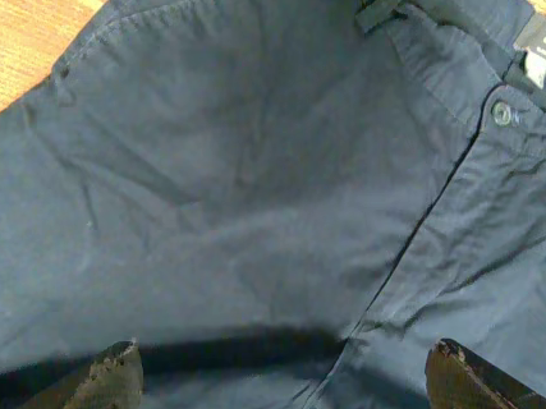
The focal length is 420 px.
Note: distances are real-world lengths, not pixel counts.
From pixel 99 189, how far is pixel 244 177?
0.298 feet

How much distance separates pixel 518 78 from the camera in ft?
0.93

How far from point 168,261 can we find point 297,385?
124mm

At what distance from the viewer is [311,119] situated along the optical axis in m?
0.27

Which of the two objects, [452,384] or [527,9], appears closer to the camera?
[452,384]

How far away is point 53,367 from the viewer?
0.875ft

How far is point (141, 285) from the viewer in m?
0.27

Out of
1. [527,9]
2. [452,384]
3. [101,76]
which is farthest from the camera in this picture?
[527,9]

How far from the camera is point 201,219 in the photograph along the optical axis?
270 mm

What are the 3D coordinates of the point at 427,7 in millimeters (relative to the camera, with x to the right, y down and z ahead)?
(103, -131, 275)

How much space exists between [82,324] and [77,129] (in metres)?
0.12

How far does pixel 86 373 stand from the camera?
0.250 ft

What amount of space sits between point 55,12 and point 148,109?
0.08 metres

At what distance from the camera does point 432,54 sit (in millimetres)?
277

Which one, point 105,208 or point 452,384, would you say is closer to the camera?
point 452,384

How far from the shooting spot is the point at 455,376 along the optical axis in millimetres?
86

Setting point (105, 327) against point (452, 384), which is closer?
point (452, 384)

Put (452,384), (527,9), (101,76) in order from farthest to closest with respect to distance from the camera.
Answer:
(527,9) > (101,76) > (452,384)

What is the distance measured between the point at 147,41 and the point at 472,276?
270 mm

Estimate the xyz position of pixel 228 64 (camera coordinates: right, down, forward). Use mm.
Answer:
(-28, -88, 264)

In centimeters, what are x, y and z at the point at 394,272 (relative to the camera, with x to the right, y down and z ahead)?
(8.5, 4.8, 28.7)

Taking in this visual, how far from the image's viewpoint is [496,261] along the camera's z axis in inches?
11.58
